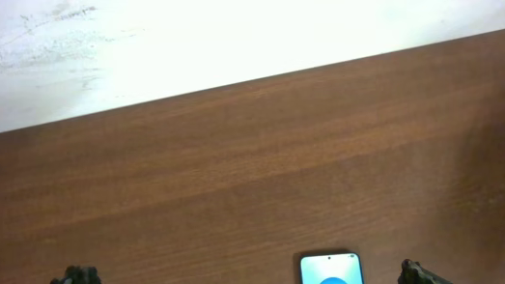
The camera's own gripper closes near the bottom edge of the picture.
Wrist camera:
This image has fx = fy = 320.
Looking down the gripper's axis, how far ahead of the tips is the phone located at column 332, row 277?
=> About 21.4 cm.
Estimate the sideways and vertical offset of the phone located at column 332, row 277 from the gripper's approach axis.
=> Move the gripper 9.7 cm to the right and 20.9 cm down.
